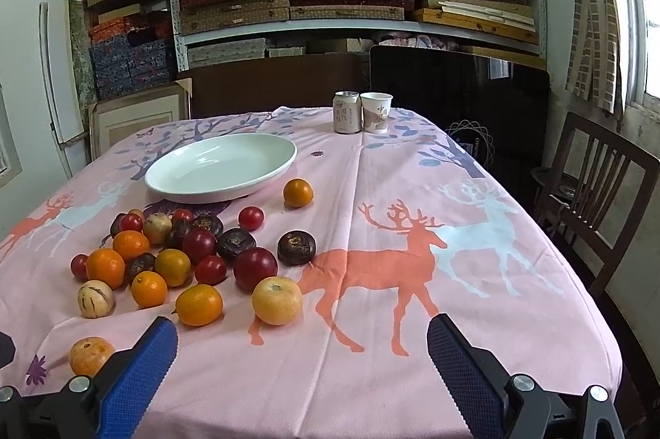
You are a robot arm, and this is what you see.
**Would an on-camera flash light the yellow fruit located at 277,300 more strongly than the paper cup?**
yes

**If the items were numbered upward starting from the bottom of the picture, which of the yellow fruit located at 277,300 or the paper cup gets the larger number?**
the paper cup

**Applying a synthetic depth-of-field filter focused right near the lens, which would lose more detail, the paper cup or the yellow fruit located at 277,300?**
the paper cup

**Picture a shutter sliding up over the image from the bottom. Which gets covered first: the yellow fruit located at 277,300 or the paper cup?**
the yellow fruit

